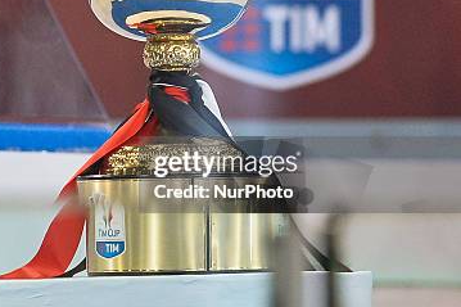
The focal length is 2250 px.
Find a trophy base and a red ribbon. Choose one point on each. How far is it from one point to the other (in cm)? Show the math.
Trophy base: pixel (172, 216), depth ≈ 216.7 cm
Red ribbon: pixel (73, 212), depth ≈ 203.5 cm
Offset across the image ≈ 9.2 cm
Depth offset = 216.7 - 203.5 = 13.2 cm
Distance = sqrt(offset across the image^2 + depth offset^2) = sqrt(9.2^2 + 13.2^2) = 16.1 cm
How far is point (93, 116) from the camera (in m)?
3.00
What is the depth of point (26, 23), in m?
2.83
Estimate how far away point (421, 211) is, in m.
1.61
